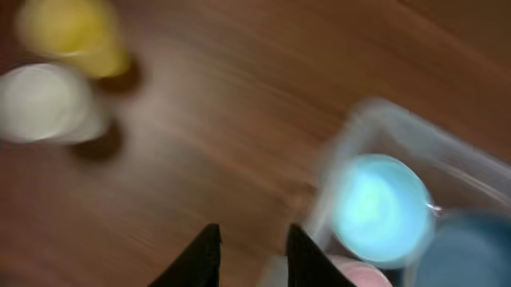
If I poke the yellow cup at pixel 73,33 on its right side, will it slide toward the centre of the photo? No.
Would a line sliding down from the top of the photo reach the yellow cup at pixel 73,33 before the pale cup at pixel 48,104? Yes.
Scanning upward from the bottom edge of the image, which of the yellow cup at pixel 73,33 or the pale cup at pixel 48,104 do you hit last? The yellow cup.
